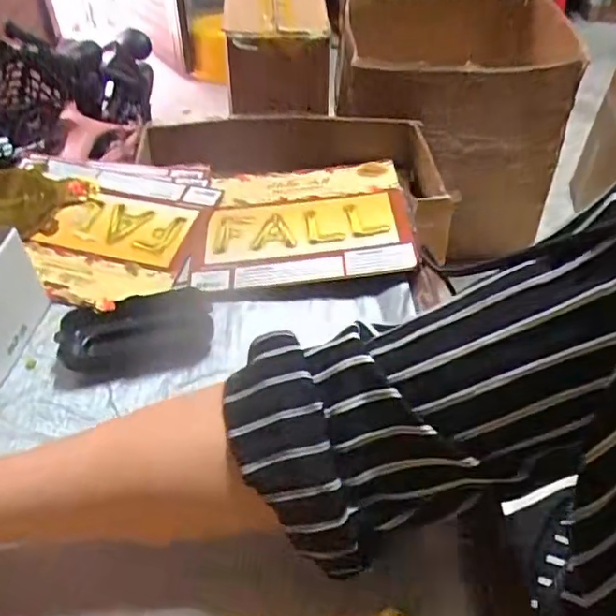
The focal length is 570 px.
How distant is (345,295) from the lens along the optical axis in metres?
0.476

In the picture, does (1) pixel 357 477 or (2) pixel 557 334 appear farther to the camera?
(1) pixel 357 477

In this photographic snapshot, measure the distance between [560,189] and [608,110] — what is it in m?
0.288

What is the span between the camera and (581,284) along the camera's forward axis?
0.219 metres

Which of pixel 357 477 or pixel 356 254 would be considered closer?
pixel 357 477

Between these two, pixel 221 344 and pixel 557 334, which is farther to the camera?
pixel 221 344

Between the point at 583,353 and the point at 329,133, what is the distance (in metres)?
1.161

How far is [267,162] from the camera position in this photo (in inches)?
53.35

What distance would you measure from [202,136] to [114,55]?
0.460 m

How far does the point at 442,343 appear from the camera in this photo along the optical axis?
9.90 inches

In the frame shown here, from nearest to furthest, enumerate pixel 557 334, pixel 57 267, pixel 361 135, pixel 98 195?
pixel 557 334
pixel 57 267
pixel 98 195
pixel 361 135

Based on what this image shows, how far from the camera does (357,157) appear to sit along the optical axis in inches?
54.82

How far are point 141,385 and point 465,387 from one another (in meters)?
0.259

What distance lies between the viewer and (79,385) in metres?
0.415

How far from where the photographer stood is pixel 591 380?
0.223 m

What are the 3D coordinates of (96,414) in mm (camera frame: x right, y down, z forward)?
(-146, 73, 397)

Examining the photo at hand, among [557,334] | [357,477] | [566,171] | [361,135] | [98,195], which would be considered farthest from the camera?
[566,171]

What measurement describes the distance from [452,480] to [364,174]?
36.1 cm

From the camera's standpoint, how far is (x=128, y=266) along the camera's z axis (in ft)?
1.623

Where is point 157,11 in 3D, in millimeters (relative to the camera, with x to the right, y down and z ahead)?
(-561, -1105, 2142)

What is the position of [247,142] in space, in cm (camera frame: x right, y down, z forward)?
(-13.5, -36.9, 128.4)

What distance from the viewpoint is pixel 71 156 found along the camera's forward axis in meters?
1.380

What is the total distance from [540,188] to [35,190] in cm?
153.7
